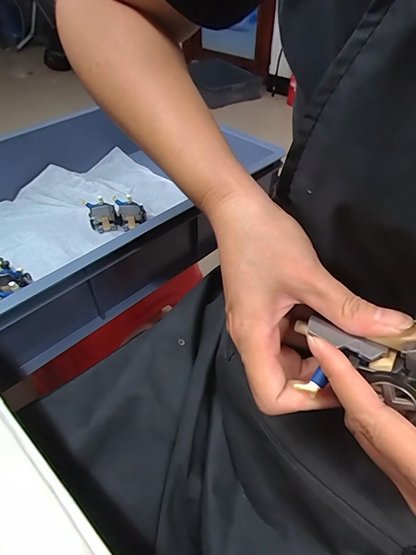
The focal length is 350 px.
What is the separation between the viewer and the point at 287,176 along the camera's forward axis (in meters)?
0.187

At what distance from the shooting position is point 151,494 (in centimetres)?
24.7

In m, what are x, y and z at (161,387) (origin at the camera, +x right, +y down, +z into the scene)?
(-0.036, 0.085, 0.271)

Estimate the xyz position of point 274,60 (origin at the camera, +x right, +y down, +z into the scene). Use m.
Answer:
(0.428, -1.408, 2.288)

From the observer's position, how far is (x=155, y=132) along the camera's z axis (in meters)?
0.213

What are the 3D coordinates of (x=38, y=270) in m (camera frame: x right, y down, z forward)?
(-0.259, -0.010, 0.539)

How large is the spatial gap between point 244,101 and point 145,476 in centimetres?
241.6

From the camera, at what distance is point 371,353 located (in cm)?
16.2

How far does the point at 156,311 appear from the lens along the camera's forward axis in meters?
0.607

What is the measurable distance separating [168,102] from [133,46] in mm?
50

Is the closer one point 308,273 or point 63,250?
point 308,273

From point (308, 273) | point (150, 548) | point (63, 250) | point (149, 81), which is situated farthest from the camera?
point (63, 250)

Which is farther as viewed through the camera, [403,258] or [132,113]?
[132,113]

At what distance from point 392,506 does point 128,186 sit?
2.232 feet

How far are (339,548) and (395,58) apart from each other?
0.766 feet

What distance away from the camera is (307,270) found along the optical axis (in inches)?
6.73

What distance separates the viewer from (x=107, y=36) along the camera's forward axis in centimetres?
22.6

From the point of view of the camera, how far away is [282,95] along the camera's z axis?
2398 mm

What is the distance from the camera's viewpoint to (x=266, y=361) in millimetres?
173

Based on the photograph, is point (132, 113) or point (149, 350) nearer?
point (132, 113)

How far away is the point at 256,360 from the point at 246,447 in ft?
0.336

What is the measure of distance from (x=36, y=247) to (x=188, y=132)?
46.5 cm

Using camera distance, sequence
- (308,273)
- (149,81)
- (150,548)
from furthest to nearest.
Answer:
(150,548) → (149,81) → (308,273)
